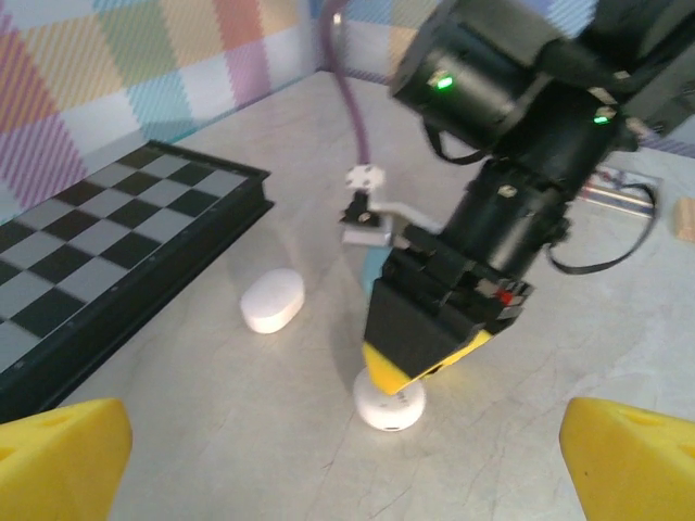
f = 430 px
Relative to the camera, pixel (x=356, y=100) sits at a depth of 69.7 cm.
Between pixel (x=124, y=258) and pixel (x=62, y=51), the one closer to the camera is pixel (x=124, y=258).
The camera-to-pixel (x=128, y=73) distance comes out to 55.0 cm.
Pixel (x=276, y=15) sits 71.4 cm from the camera.
